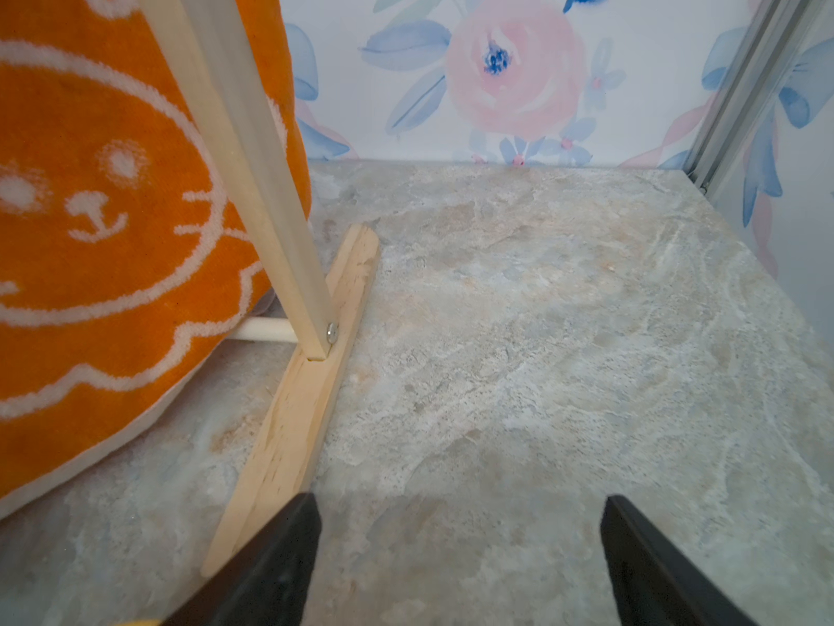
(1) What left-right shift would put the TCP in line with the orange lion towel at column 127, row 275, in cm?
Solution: 15.6 centimetres left.
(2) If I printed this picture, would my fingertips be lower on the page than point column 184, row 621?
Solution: No.
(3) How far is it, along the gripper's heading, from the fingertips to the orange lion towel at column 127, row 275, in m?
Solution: 0.086 metres.
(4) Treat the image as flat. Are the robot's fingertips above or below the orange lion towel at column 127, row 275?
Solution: Below.
